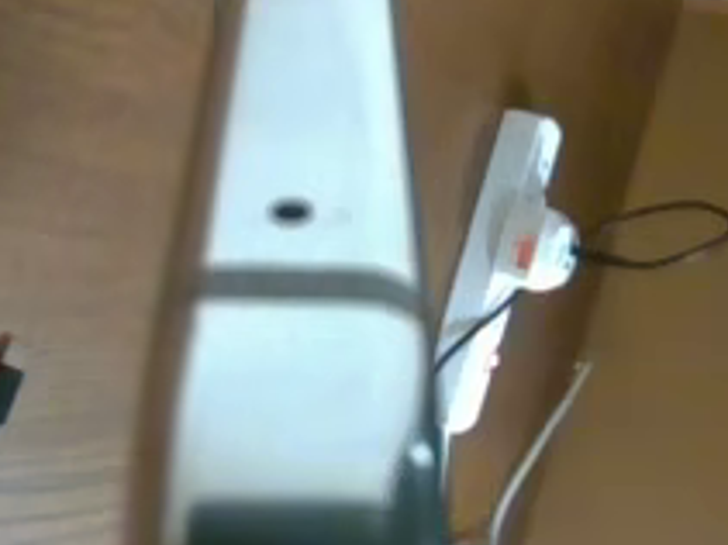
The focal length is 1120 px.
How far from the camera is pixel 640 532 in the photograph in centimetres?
106.1

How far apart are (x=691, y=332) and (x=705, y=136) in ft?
0.62

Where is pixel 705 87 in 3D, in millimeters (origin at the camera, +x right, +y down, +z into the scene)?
(328, -179, 1079)

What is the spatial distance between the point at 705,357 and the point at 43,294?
81.0 cm

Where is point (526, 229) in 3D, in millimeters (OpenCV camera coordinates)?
(98, -27, 689)

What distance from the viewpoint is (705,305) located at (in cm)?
105.9

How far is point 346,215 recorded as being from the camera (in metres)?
0.08

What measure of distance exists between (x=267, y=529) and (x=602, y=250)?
101.1 centimetres

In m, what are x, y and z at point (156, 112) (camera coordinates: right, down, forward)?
(-0.073, -0.056, 0.389)

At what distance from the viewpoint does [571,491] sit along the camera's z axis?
109.3cm

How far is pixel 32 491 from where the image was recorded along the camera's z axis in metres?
0.39

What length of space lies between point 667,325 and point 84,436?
0.77 m

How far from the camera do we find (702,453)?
41.11 inches

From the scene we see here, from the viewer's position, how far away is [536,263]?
677mm

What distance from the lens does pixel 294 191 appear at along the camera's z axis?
0.270 ft

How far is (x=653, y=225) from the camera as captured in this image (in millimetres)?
1082

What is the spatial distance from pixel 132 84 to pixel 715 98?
0.82 metres
